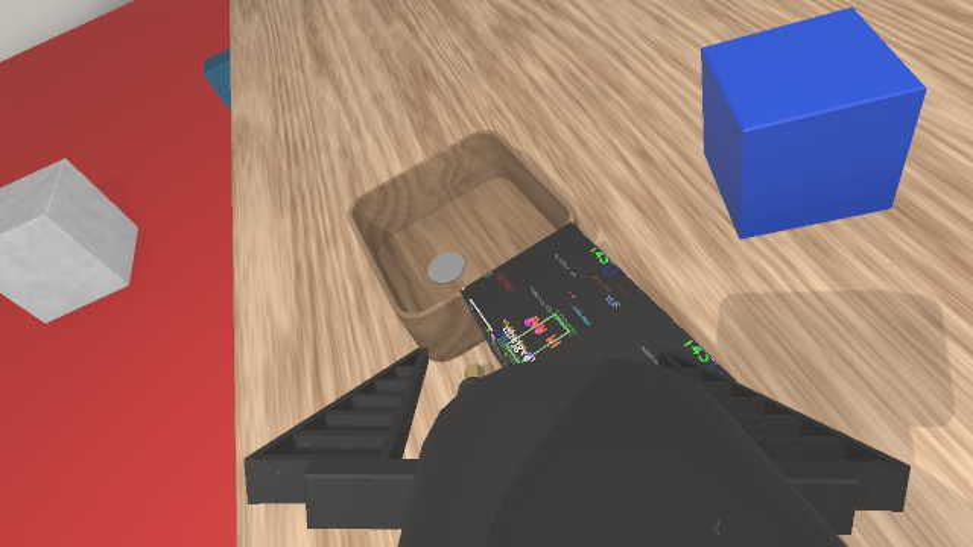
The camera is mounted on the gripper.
Question: How far should you strafe to line up with the coin near x=446, y=268?
Answer: Left 1.5 inches

Question: Q: how far are the fingertips from pixel x=268, y=538?
Answer: ~6.0 inches

Question: Tell me which way, left or right, the TCP should go for the tray near x=458, y=216.
Answer: Left

Question: Sideways and up-down adjustment to point the claw at the cube near x=808, y=122?
Answer: Right 3.9 inches / up 2.6 inches

